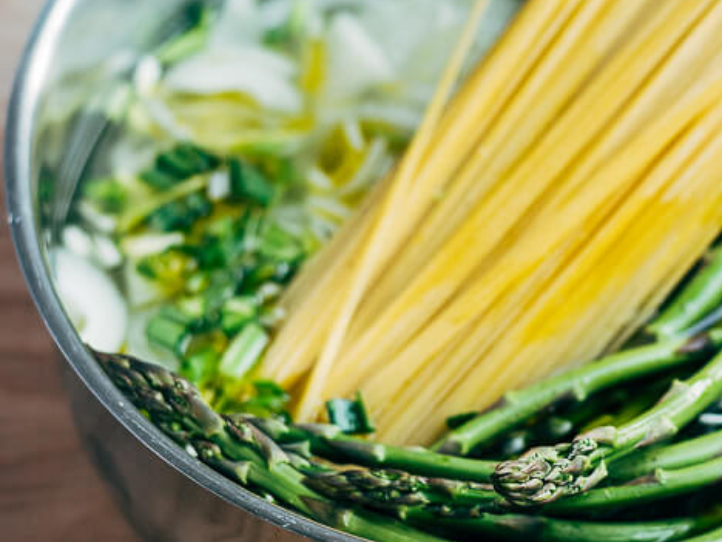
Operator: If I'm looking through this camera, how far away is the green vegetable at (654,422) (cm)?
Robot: Roughly 36.3 cm
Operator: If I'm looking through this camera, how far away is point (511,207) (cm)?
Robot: Roughly 39.7 cm
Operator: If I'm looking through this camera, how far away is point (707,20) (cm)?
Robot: Roughly 39.6 cm
